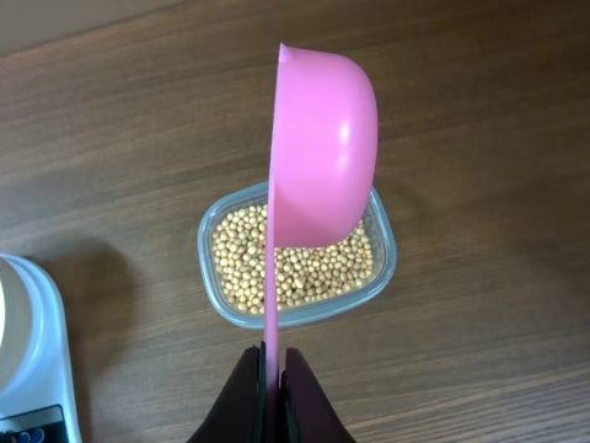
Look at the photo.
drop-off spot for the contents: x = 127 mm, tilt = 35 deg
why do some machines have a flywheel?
a flywheel stores spinning energy so the machine runs more smoothly.

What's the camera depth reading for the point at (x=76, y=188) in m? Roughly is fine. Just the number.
0.43

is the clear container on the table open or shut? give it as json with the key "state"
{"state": "open"}

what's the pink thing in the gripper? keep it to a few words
a pink scoop or ladle

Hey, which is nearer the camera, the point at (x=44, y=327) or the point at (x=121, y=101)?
point at (x=44, y=327)

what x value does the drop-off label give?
the label gives an x of 127 mm.

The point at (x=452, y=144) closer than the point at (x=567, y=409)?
No

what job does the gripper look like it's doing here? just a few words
scooping up dried beans or grains

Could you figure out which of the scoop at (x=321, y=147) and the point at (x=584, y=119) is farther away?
point at (x=584, y=119)

